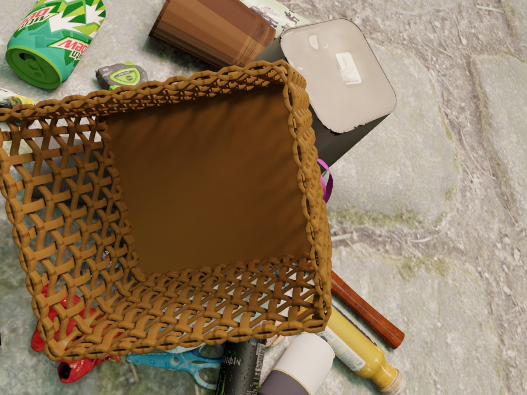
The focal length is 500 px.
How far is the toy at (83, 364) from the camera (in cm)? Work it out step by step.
Edges: (42, 288), (95, 366)
Actual size ≈ 11.2 cm
Apparent size = √((95 − 42)² + (366 − 288)²) = 94 px
Depth = focal length × actual size / apparent size = 500 × 11.2 / 94 = 59.6 cm
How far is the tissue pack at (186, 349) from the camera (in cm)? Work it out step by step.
Edges: (166, 352), (290, 292)
Actual size ≈ 17.4 cm
Apparent size = √((290 − 166)² + (352 − 292)²) = 138 px
Depth = focal length × actual size / apparent size = 500 × 17.4 / 138 = 63.0 cm
